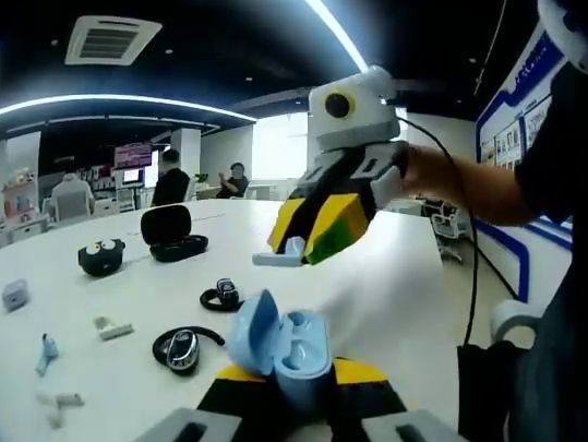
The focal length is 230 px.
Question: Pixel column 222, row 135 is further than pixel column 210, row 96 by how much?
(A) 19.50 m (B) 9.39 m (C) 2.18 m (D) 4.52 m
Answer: C

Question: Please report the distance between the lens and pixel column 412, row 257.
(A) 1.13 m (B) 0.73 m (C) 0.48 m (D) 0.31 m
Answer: D

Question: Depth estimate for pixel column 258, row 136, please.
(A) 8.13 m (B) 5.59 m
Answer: B

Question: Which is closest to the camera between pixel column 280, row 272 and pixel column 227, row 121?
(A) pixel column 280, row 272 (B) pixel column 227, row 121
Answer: A

